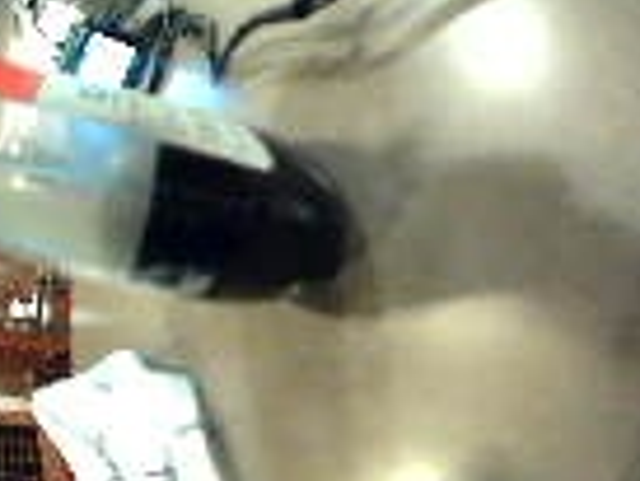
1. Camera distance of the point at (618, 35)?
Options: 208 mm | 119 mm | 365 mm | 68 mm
68 mm
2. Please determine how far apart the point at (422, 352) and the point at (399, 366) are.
9 mm
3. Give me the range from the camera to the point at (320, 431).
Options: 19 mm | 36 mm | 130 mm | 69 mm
130 mm
